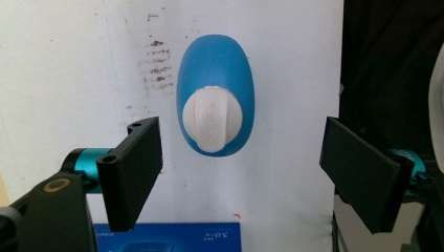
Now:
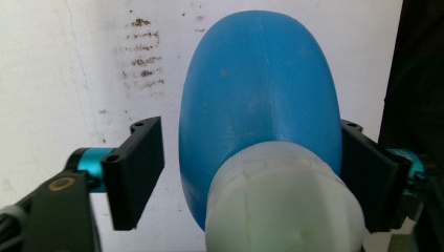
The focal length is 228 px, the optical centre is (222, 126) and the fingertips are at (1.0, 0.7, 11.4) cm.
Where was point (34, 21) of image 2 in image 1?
[85, 45]
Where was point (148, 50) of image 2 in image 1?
[161, 62]
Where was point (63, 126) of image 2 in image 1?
[100, 118]
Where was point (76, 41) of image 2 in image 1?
[113, 57]
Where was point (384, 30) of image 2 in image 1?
[332, 43]
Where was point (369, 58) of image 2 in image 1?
[323, 63]
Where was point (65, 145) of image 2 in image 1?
[101, 133]
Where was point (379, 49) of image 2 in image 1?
[330, 57]
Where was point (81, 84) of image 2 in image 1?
[114, 88]
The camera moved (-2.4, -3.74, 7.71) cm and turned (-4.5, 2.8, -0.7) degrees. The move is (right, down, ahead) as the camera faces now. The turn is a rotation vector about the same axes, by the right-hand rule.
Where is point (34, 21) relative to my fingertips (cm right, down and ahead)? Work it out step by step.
Match in image 1: (85, 45)
Lens distortion: small
With the camera's turn undone = (85, 45) rotated by (4.5, -2.8, 0.7) degrees = (66, 19)
Parallax in x = 66 − 34 = 32 px
Pixels from centre = 66 − 222 = -156 px
Depth = (focal length × move right − pixels from centre × move ahead) ÷ parallax = (228 × (-2.4) − (-156) × 7.71) ÷ 32 = (-547.2 − (-1202.76)) ÷ 32 = 655.56 ÷ 32 = 20.5 cm
Right of the camera ≈ -17.1 cm
Down from the camera ≈ -9.4 cm
From the fingertips = (right, down, depth) − fingertips = (-17.1, -9.4, 20.5) − (1.0, 0.7, 11.4) = (-18.1, -10.1, 9.1) cm
Between the fingers? no
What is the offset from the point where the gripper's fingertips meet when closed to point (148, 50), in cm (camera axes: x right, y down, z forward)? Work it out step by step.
Match in image 1: (161, 62)
Lens distortion: small, but the shift is too small to rely on once the turn is undone
Estimated depth ≈ 21.2 cm
Right of the camera = (x − centre x) × depth ÷ focal length = (148 − 222) × 21.2 ÷ 228 = -6.9 cm
Down from the camera = (y − centre y) × depth ÷ focal length = (50 − 126) × 21.2 ÷ 228 = -7.1 cm
From the fingertips = (right, down, depth) − fingertips = (-6.9, -7.1, 21.2) − (1.0, 0.7, 11.4) = (-7.9, -7.8, 9.8) cm
Between the fingers? no
